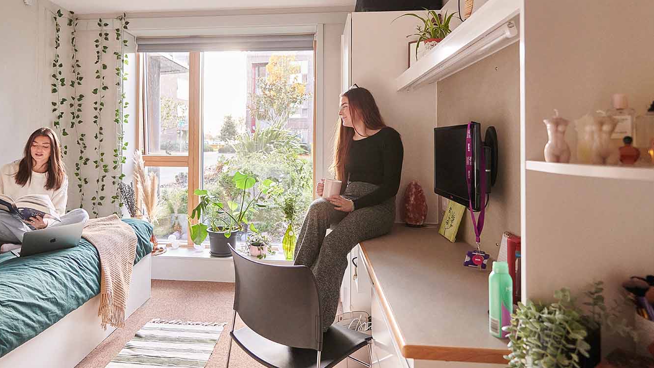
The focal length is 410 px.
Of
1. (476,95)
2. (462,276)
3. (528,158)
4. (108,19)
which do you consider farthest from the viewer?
(108,19)

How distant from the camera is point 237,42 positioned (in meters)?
3.90

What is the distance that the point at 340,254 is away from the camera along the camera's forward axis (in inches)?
80.0

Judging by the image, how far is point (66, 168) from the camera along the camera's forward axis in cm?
362

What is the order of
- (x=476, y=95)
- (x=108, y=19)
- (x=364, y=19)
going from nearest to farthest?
(x=476, y=95), (x=364, y=19), (x=108, y=19)

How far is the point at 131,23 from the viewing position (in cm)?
370

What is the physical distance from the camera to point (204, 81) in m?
4.08

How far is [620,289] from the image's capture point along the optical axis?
3.22ft

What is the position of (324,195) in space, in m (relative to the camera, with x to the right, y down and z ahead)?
(-0.03, 0.06, 2.19)

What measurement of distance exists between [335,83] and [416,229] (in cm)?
184

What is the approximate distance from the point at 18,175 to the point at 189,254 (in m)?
1.66

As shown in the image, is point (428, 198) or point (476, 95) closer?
point (476, 95)

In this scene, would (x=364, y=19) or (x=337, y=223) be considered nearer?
(x=337, y=223)

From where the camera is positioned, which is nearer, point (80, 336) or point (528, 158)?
point (528, 158)

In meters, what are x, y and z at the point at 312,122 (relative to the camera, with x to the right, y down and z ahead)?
(-0.16, -0.60, 4.04)

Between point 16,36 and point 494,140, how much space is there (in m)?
3.53

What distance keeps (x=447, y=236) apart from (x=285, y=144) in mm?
2124

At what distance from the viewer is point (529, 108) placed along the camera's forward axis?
3.20ft

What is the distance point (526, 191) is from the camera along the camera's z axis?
0.98m

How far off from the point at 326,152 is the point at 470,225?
72.7 inches

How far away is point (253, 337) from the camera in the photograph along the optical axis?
5.71ft

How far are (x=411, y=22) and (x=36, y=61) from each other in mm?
3078

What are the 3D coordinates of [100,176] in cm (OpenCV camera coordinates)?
(-218, -7, 370)
